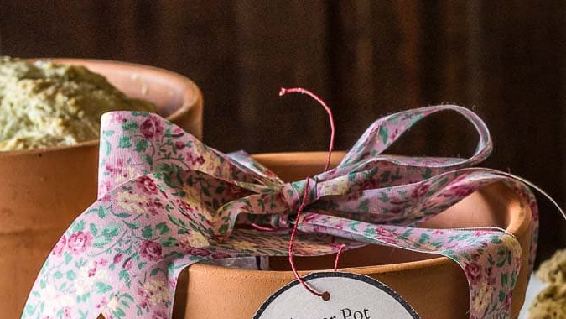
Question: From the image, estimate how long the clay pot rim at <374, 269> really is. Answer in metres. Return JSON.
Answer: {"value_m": 0.117}

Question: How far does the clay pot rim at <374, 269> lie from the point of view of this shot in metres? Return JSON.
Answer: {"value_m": 0.512}

